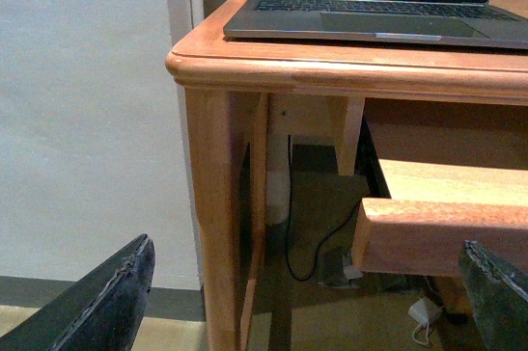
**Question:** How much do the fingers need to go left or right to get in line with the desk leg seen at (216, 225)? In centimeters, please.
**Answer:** 6.4 centimeters left

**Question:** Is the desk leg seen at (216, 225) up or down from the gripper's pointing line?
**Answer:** down

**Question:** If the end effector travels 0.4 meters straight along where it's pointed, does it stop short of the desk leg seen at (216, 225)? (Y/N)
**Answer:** N

